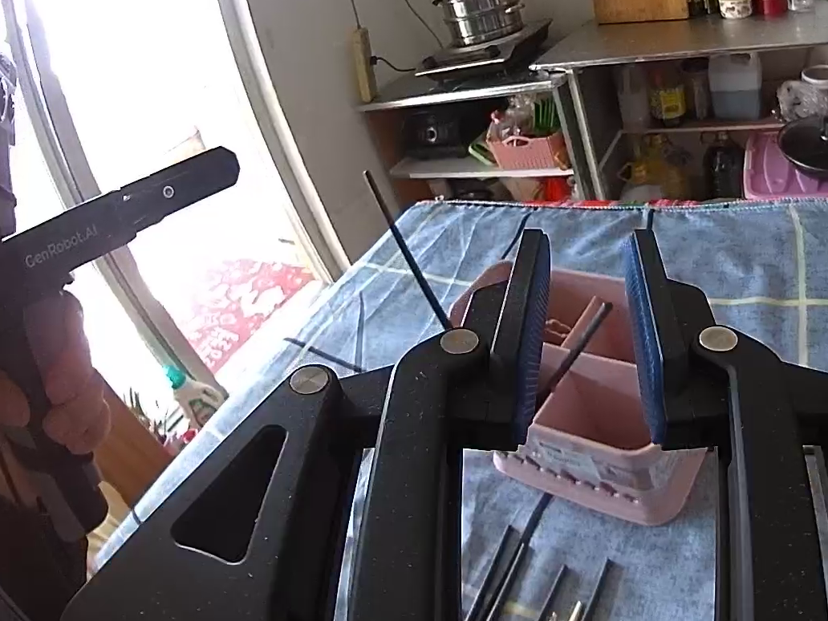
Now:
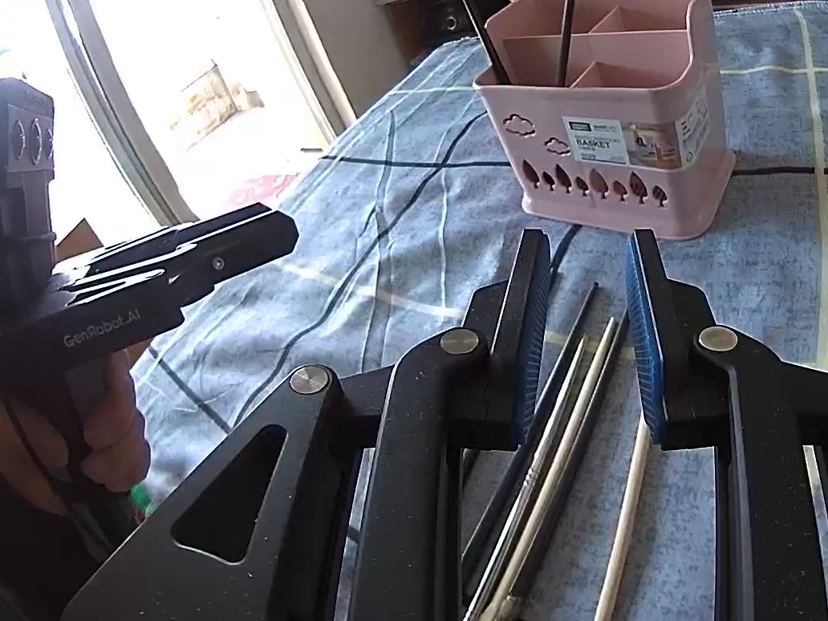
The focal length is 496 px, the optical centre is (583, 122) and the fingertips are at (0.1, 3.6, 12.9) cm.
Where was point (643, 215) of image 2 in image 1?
[613, 504]
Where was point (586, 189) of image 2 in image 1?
[556, 475]
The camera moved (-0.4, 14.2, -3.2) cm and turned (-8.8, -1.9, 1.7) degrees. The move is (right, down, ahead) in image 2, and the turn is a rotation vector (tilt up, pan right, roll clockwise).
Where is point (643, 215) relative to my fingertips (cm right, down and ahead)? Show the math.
Same point in image 1: (613, 504)
Lens distortion: too large to triangulate
Estimated depth ≈ 30.9 cm
Right of the camera = (x - centre x) × depth / focal length = (643 - 583) × 30.9 / 496 = 3.7 cm
Down from the camera = (y - centre y) × depth / focal length = (215 - 122) × 30.9 / 496 = 5.8 cm
From the fingertips = (right, down, depth) - fingertips = (3.7, 5.8, 30.9) - (0.1, 3.6, 12.9) = (3.6, 2.2, 18.0) cm
Between the fingers? no
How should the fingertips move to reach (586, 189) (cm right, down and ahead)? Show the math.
Same point in image 1: (556, 475)
Lens distortion: too large to triangulate
Estimated depth ≈ 32.8 cm
Right of the camera = (x - centre x) × depth / focal length = (586 - 583) × 32.8 / 496 = 0.2 cm
Down from the camera = (y - centre y) × depth / focal length = (189 - 122) × 32.8 / 496 = 4.4 cm
From the fingertips = (right, down, depth) - fingertips = (0.2, 4.4, 32.8) - (0.1, 3.6, 12.9) = (0.1, 0.8, 19.9) cm
Between the fingers? no
